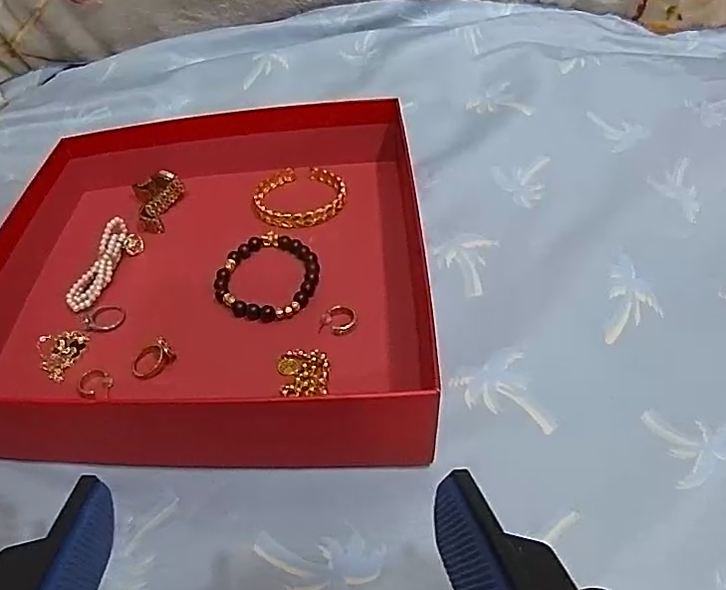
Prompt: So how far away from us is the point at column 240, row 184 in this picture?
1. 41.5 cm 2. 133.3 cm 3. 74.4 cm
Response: 1.

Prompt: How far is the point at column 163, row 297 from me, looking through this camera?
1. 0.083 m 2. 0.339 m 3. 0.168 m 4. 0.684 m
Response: 2.

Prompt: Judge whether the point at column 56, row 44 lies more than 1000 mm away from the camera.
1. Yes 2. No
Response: 2.

